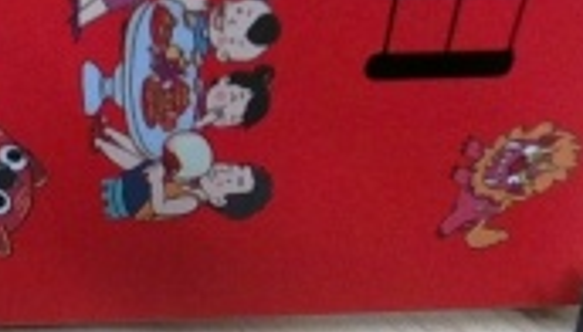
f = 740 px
I'd like the distance from the camera to pixel x=225, y=164. Answer in cm. Format: JSON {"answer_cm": 7.6}
Depth to pixel x=510, y=154, please. Answer in cm. Format: JSON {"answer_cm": 8.2}
Distance, pixel x=520, y=96 to pixel x=150, y=147, in cm? Format: JSON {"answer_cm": 3.6}
Tell me how far into the scene pixel x=150, y=147 sits, measured from the camera. Answer in cm. Format: JSON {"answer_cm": 7.3}
How far is it from pixel x=225, y=164 over to pixel x=262, y=235, in cm? Format: JSON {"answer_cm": 1.0}
